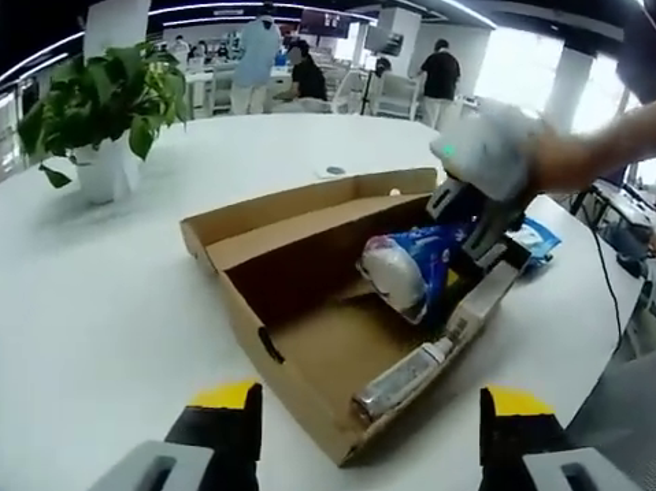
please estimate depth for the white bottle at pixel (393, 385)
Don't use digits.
two hundred two millimetres
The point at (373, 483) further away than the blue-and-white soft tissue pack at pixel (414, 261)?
no
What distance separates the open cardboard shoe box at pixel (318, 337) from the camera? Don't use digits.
two hundred sixty-eight millimetres
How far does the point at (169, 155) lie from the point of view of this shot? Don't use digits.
six hundred twenty millimetres
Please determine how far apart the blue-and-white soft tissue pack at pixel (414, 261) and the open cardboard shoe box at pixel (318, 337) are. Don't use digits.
one hundred sixteen millimetres
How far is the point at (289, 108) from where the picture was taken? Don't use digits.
two thousand six hundred fifty-four millimetres
